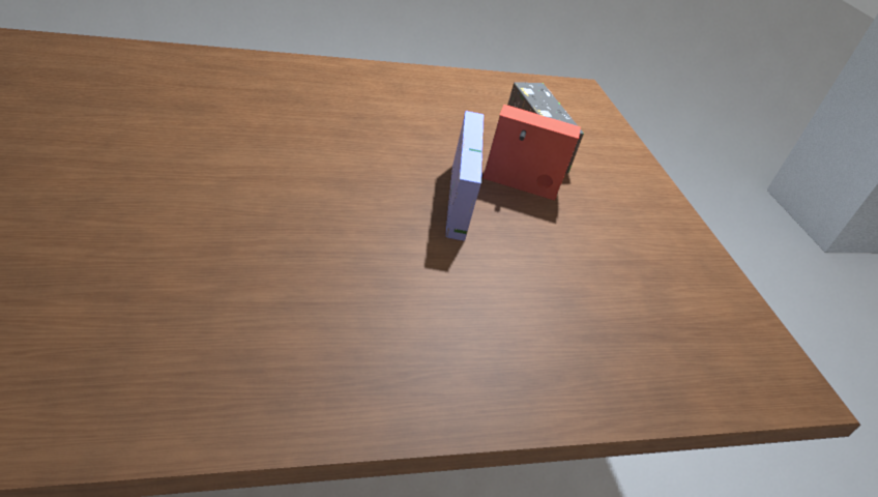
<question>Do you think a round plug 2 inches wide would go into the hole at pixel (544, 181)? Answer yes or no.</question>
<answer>no</answer>
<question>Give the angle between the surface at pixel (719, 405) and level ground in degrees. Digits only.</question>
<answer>0</answer>
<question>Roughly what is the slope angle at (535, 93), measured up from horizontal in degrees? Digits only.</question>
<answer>0</answer>
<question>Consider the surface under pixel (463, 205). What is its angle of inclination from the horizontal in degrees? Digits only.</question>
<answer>90</answer>
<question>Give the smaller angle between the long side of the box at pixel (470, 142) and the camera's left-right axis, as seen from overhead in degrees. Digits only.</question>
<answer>86</answer>
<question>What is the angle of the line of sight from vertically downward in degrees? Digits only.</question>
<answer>50</answer>
